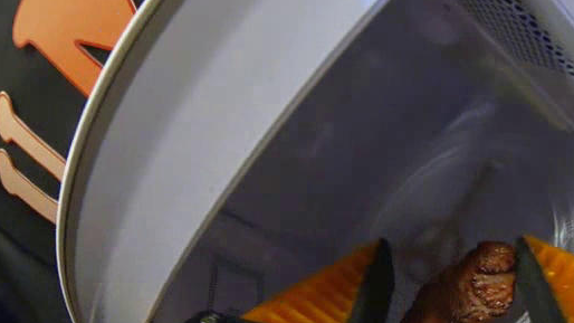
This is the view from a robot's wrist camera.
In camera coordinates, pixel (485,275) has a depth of 10.9 centimetres.
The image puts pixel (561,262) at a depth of 9.1 centimetres.
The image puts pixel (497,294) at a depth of 10.5 centimetres.
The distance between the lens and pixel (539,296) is 8.1 centimetres.
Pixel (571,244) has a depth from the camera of 14.7 centimetres.
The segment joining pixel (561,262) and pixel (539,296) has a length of 2.1 centimetres.
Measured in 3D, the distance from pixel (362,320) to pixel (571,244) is 14.2 centimetres.
